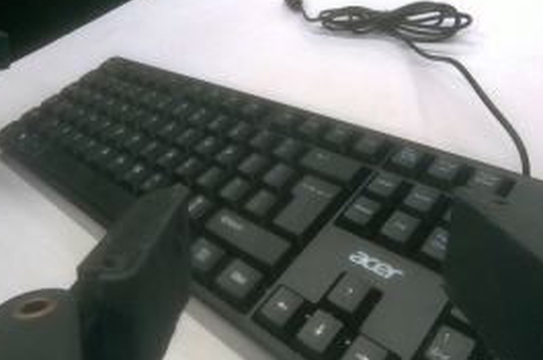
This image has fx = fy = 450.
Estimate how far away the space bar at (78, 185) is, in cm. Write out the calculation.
Real span ≈ 2.1 cm
Opposite edges: (70, 199), (89, 170)
Apparent span = sqrt((89 - 70)^2 + (199 - 170)^2) = 35 px
Depth = focal length * real span / apparent span = 450 * 2.1 / 35 = 27.0 cm
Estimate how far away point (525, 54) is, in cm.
30.0
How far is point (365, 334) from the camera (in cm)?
16.2
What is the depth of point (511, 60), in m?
0.298
